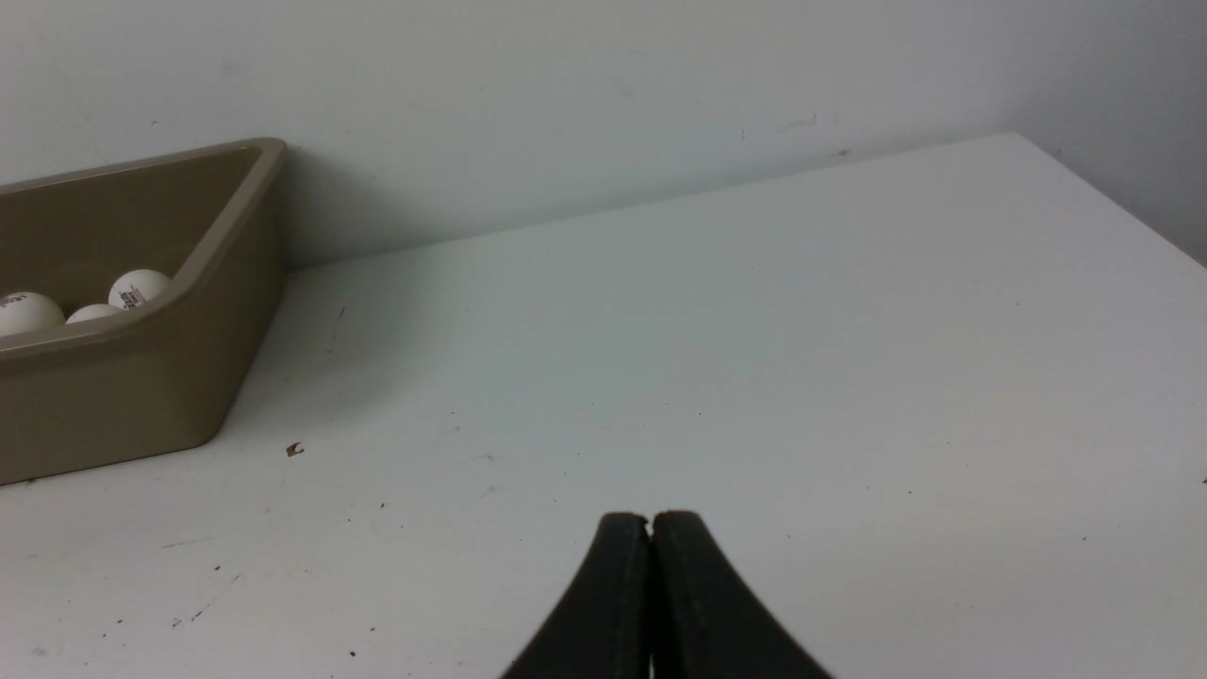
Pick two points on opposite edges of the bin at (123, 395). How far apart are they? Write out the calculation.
True size ≈ 15.0 cm
Edge pixels: (40, 312), (276, 312)
Size in pixels = 276 - 40 = 236 px
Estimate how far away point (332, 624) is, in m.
0.324
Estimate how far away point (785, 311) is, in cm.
44.8
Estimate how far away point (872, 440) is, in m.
0.358
